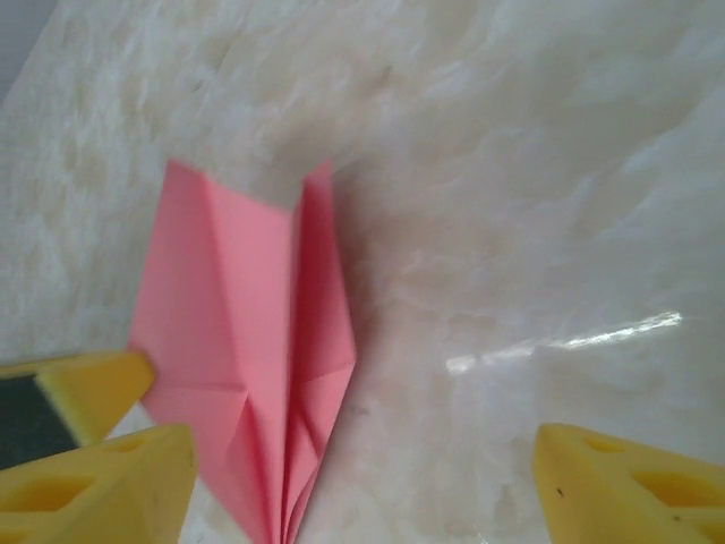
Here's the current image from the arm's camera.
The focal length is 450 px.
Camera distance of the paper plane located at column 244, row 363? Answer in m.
Around 0.180 m.
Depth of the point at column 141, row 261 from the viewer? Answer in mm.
Approximately 334 mm.
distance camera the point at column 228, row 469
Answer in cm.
18.8 cm.
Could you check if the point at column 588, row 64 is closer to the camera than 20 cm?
Yes
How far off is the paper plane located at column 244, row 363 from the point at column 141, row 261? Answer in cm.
Roughly 20.0 cm in a straight line.
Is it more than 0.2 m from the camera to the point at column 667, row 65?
No
